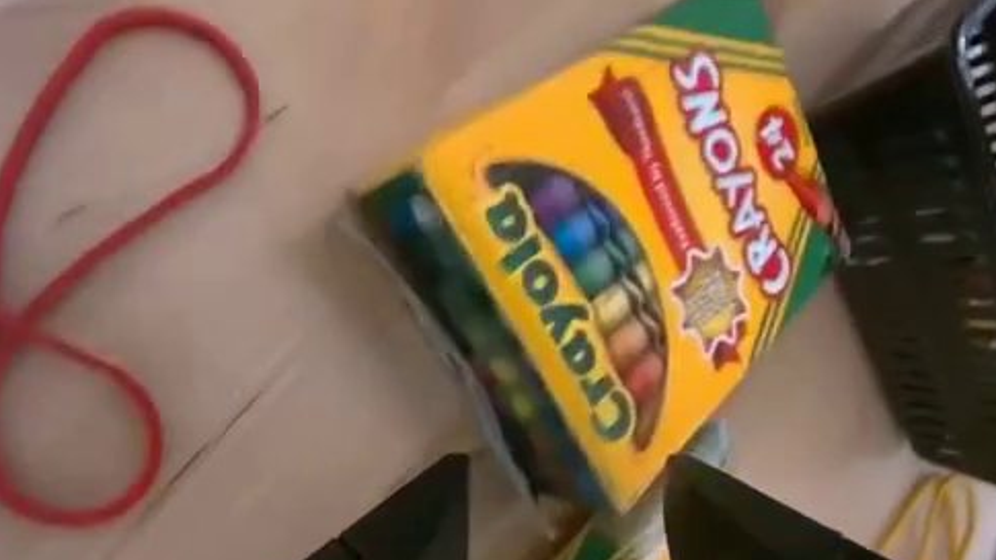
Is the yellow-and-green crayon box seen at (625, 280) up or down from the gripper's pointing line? up
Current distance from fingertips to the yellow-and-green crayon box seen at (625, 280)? around 3.8 centimetres
